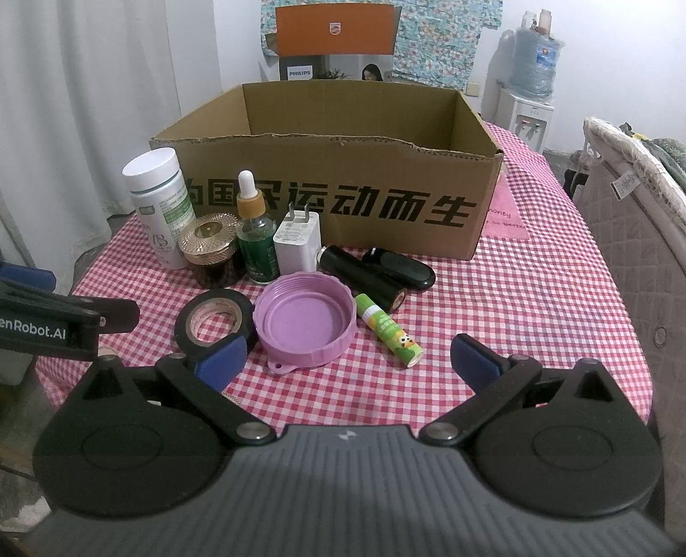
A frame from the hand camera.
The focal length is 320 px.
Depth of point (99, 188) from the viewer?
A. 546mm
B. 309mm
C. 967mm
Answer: C
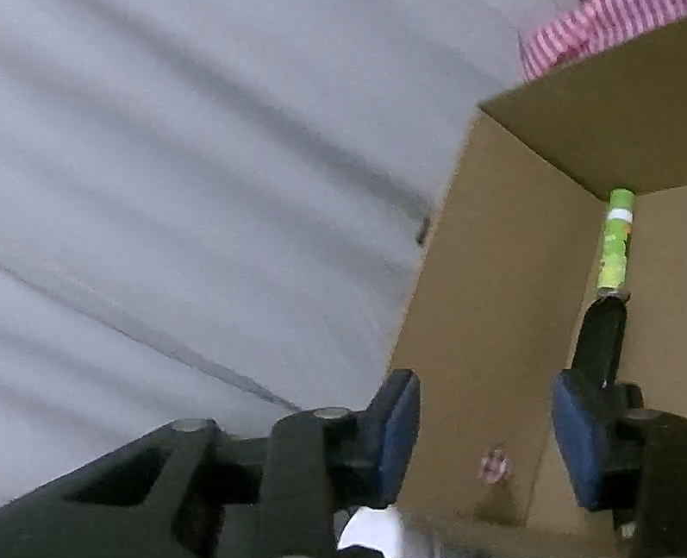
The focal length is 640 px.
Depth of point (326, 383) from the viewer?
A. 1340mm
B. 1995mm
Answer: A
